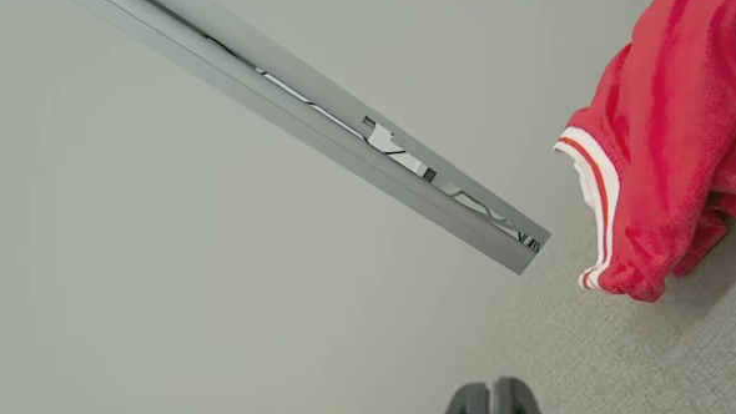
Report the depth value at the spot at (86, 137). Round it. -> 30 inches from the camera.
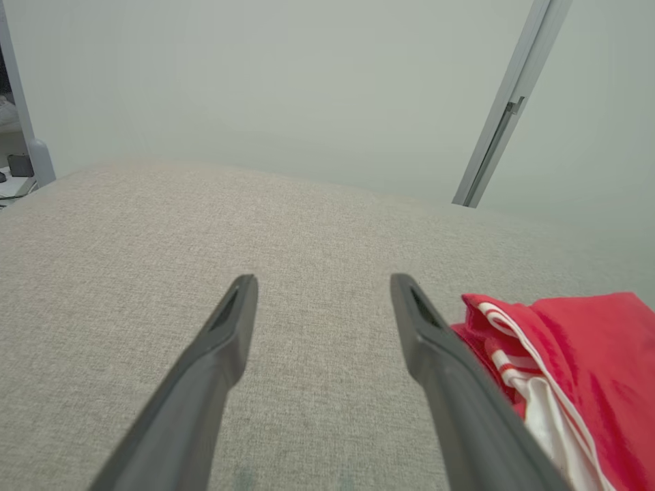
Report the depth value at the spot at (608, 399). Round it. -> 7 inches from the camera.
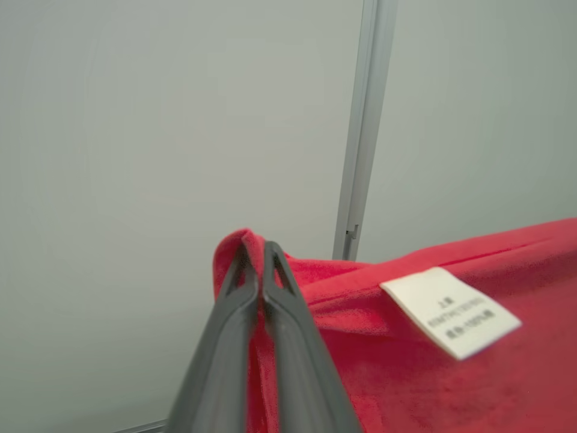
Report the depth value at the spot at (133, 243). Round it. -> 19 inches from the camera.
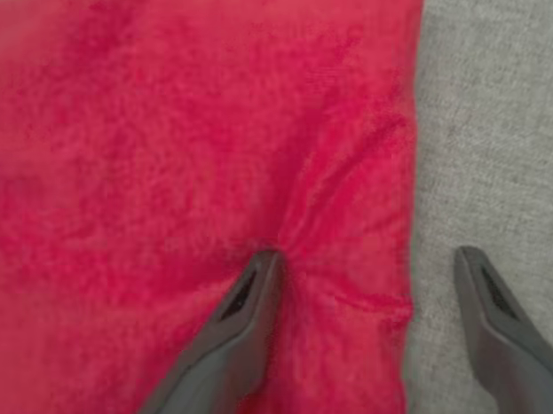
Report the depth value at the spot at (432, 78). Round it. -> 4 inches from the camera.
